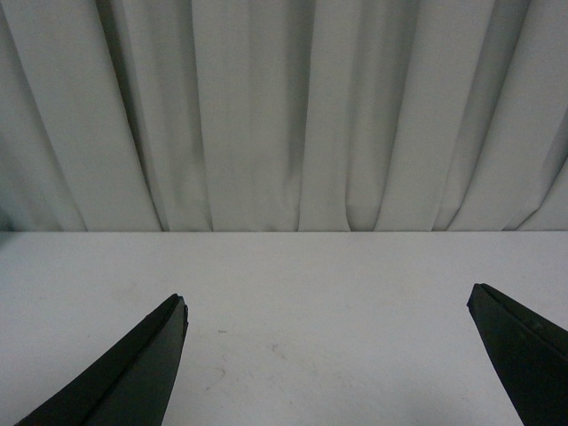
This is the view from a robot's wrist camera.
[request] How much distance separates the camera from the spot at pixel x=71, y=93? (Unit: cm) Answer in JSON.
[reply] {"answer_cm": 45.5}
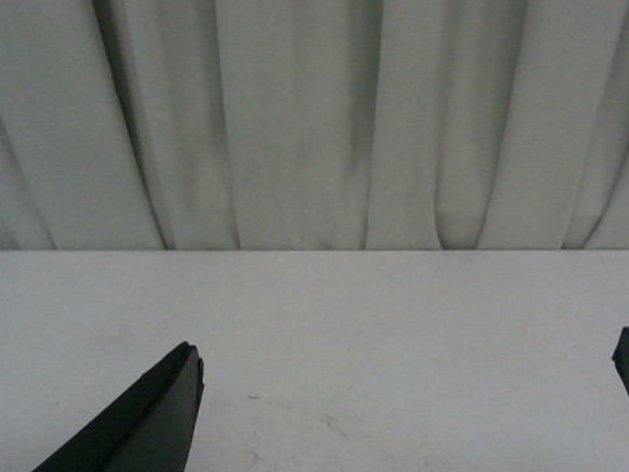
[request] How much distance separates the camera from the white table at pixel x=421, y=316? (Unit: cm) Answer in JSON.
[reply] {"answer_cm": 50.6}
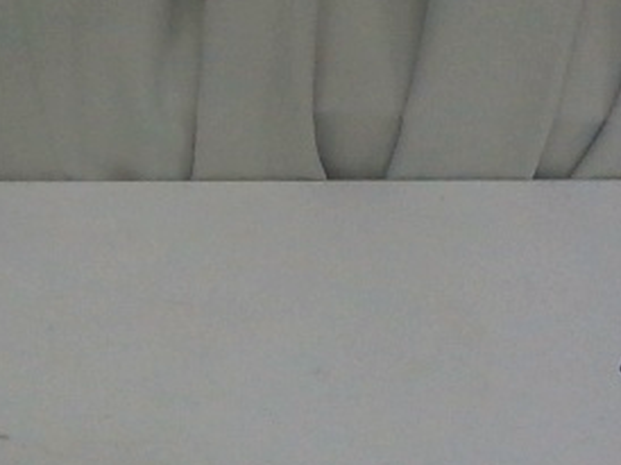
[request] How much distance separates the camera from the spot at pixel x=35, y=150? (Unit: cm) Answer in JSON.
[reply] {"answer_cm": 56.9}
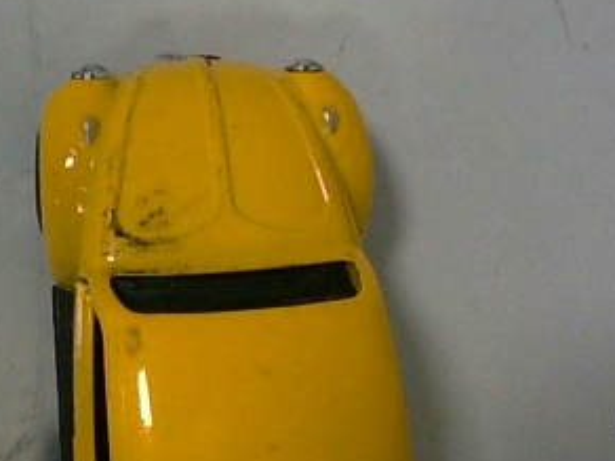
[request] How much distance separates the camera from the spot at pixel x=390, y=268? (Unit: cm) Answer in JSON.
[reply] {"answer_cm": 14.8}
